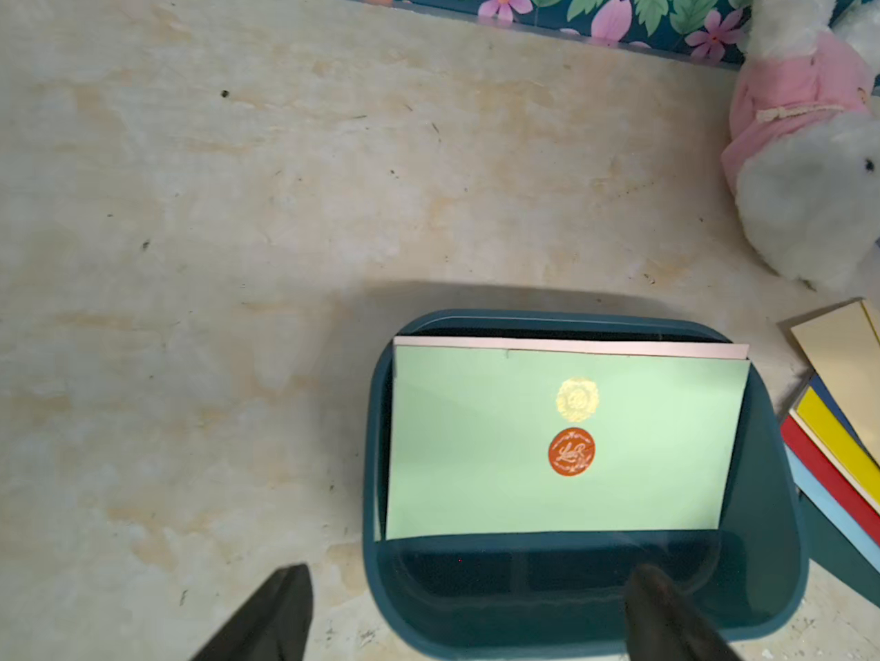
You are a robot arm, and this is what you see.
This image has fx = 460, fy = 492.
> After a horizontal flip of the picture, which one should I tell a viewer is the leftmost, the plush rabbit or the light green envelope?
the plush rabbit
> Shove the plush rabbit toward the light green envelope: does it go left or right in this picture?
left
